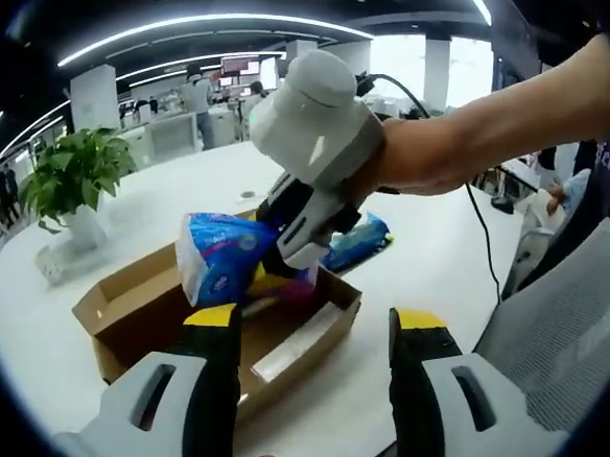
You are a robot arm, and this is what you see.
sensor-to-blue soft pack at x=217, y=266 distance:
6.4 in.
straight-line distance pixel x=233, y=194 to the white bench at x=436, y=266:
20.7 in.
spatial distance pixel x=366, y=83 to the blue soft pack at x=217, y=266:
7.0 in.
